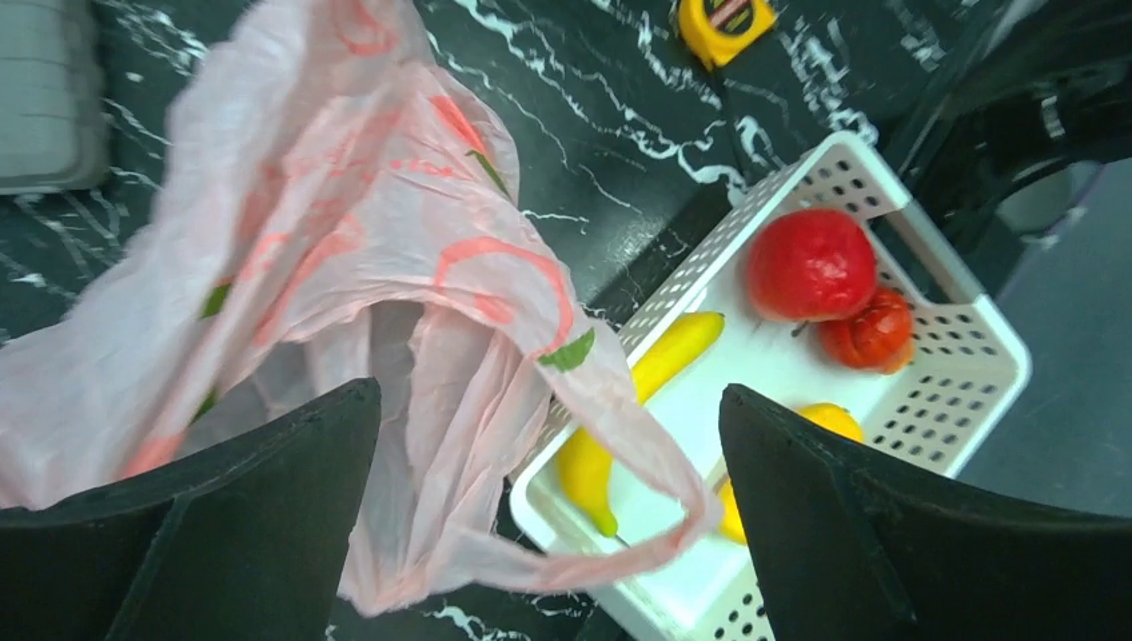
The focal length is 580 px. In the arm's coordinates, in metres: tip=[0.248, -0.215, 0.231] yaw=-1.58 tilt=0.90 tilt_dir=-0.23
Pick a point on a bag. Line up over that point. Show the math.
Bag: pixel (339, 259)
Spot straight below the gripper: (471, 359)
Error right in the image ~ -0.062 m
Error up in the image ~ 0.047 m
Image right, in the arm's axes = (cos(yaw), sin(yaw)) = (cos(-1.58), sin(-1.58)) = (-0.009, -1.000)
Image up, in the arm's axes = (-sin(yaw), cos(yaw)) = (1.000, -0.009)
Move = error right * image right + error up * image up = -0.062 * (-0.009, -1.000) + 0.047 * (1.000, -0.009) = (0.048, 0.062) m
Goal = tip + move = (0.248, -0.215) + (0.048, 0.062) = (0.296, -0.153) m
Distance to move = sqrt(0.048**2 + 0.062**2) = 0.078 m
Lined up before moving (within 0.02 m)? 0.078 >= 0.02, so no
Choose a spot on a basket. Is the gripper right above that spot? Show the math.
Basket: pixel (929, 407)
Spot straight below the gripper: (471, 359)
Error right in the image ~ 0.323 m
Error up in the image ~ -0.041 m
Image right, in the arm's axes = (cos(yaw), sin(yaw)) = (cos(-1.58), sin(-1.58)) = (-0.009, -1.000)
Image up, in the arm's axes = (-sin(yaw), cos(yaw)) = (1.000, -0.009)
Move = error right * image right + error up * image up = 0.323 * (-0.009, -1.000) + (-0.041) * (1.000, -0.009) = (-0.044, -0.323) m
Goal = tip + move = (0.248, -0.215) + (-0.044, -0.323) = (0.204, -0.538) m
Distance to move = sqrt((-0.044)**2 + (-0.323)**2) = 0.326 m
Lined up (within 0.02 m)? 0.326 >= 0.02, so no
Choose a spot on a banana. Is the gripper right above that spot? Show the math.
Banana: pixel (584, 461)
Spot straight below the gripper: (471, 359)
Error right in the image ~ 0.073 m
Error up in the image ~ -0.065 m
Image right, in the arm's axes = (cos(yaw), sin(yaw)) = (cos(-1.58), sin(-1.58)) = (-0.009, -1.000)
Image up, in the arm's axes = (-sin(yaw), cos(yaw)) = (1.000, -0.009)
Move = error right * image right + error up * image up = 0.073 * (-0.009, -1.000) + (-0.065) * (1.000, -0.009) = (-0.066, -0.072) m
Goal = tip + move = (0.248, -0.215) + (-0.066, -0.072) = (0.182, -0.287) m
Distance to move = sqrt((-0.066)**2 + (-0.072)**2) = 0.098 m
Lined up (within 0.02 m)? 0.098 >= 0.02, so no
